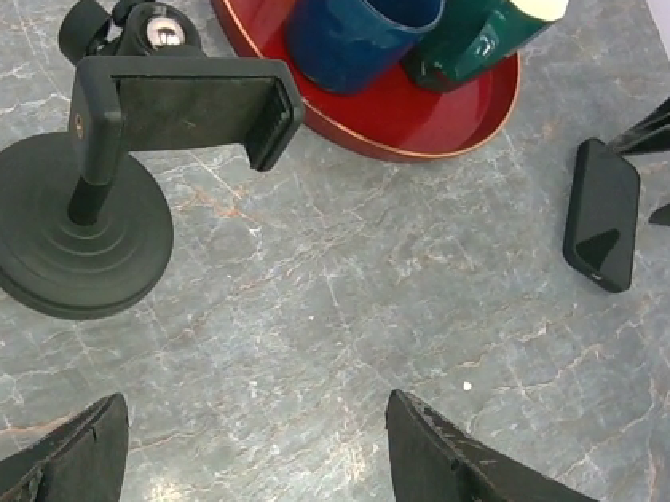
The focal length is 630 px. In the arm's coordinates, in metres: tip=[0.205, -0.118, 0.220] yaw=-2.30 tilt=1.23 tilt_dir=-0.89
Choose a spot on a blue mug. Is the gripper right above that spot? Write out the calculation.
Blue mug: pixel (367, 31)
Going straight down, the gripper lands at: (96, 476)
Gap right in the picture ≈ 0.138 m
Gap up in the picture ≈ 0.284 m
Picture right, in the arm's axes = (cos(yaw), sin(yaw)) = (cos(-2.30), sin(-2.30)) = (-0.666, -0.746)
Picture up, in the arm's axes = (-sin(yaw), cos(yaw)) = (0.746, -0.666)
Move = gap right × picture right + gap up × picture up = 0.138 × (-0.666, -0.746) + 0.284 × (0.746, -0.666) = (0.120, -0.292) m
New position = tip + move = (0.205, -0.118) + (0.120, -0.292) = (0.325, -0.410) m
Distance to move = √(0.120² + (-0.292)²) = 0.316 m
Lined up (within 0.02 m)? 0.316 ≥ 0.02, so no
